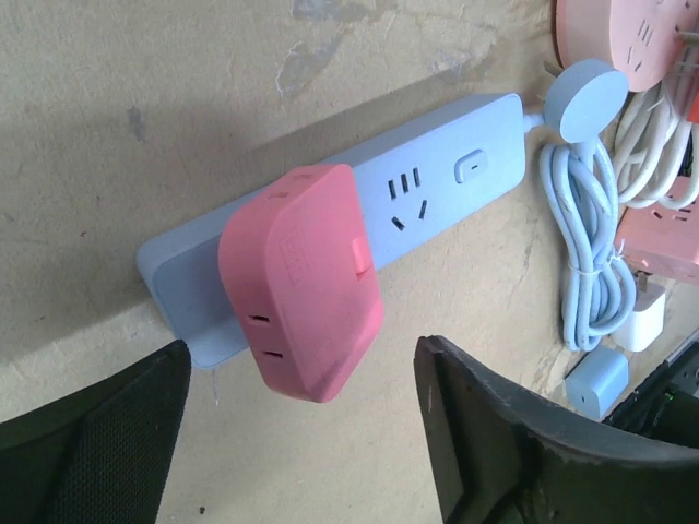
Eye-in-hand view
1. Please tell me the depth of point (6,288) as seen from the camera. [meters] Tell me briefly.
0.138 m from the camera.
2. Roughly how far is point (6,288) from point (445,401) in the actual scene (meters)? Tell me briefly.
About 0.132 m.
3. Is point (579,438) less than 0.13 m away from where the picture was taken?
Yes.
4. What's the spatial distance between point (689,365) and point (309,332) (meters)? Answer in a sentence.
They're about 0.565 m apart.
5. depth check: point (426,416) vs point (689,365), which is farther
Answer in a sentence.
Point (689,365) sits farther back.
